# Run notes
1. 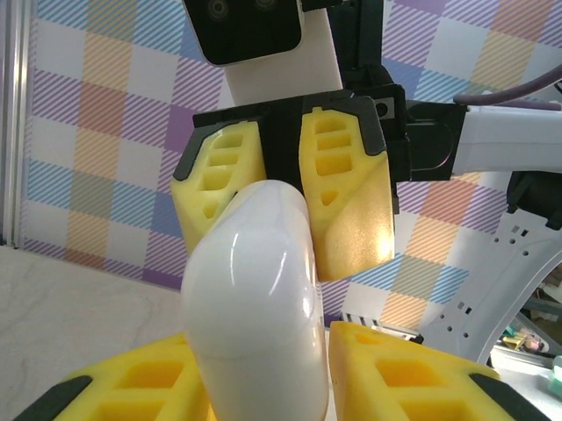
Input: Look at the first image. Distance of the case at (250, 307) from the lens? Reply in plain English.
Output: About 5.1 cm from the camera.
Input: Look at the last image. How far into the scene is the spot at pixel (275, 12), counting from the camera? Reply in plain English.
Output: Looks like 13.0 cm.
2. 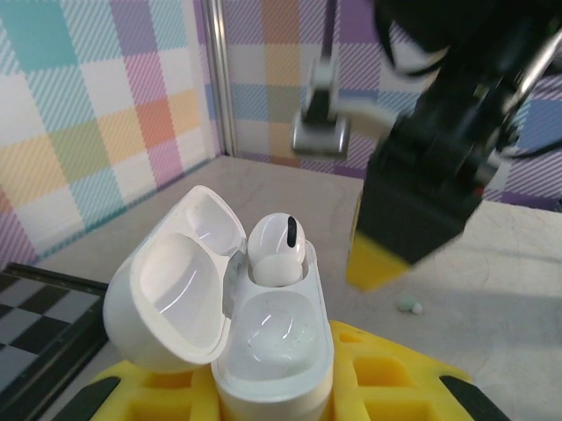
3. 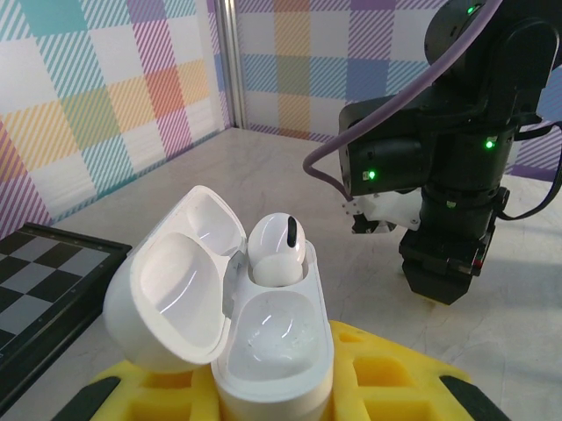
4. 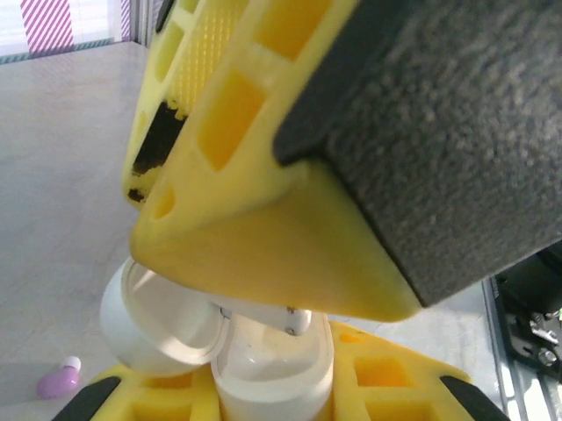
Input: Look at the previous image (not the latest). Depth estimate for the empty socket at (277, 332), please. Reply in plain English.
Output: Roughly 5.9 cm from the viewpoint.
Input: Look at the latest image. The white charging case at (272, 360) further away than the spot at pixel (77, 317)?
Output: No
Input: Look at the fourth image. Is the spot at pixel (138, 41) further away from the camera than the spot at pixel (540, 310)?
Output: Yes
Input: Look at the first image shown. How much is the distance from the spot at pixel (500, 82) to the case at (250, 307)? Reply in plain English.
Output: ~75.3 cm
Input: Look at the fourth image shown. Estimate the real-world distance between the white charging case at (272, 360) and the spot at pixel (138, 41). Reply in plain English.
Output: Looks like 84.1 cm.
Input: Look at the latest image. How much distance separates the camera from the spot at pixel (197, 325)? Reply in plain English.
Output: 5.7 cm, roughly.
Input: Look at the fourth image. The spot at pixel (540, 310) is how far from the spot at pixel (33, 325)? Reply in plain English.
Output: About 49.1 cm apart.
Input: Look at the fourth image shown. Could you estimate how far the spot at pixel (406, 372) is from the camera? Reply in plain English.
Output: The camera is 6.1 cm from the spot at pixel (406, 372).
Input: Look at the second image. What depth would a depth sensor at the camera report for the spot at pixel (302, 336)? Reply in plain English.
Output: 6.4 cm from the camera.
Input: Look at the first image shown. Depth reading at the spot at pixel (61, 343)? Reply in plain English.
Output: It's roughly 47.1 cm from the lens.
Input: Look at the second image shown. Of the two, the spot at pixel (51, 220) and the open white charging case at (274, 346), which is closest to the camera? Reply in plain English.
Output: The open white charging case at (274, 346) is closest.
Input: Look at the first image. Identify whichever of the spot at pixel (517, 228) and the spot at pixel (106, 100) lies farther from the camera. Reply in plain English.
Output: I think the spot at pixel (106, 100).
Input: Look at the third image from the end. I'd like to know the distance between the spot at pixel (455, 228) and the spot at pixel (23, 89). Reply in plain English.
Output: Just about 57.9 cm.
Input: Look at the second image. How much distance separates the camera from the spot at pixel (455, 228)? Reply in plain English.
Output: Its depth is about 18.0 cm.
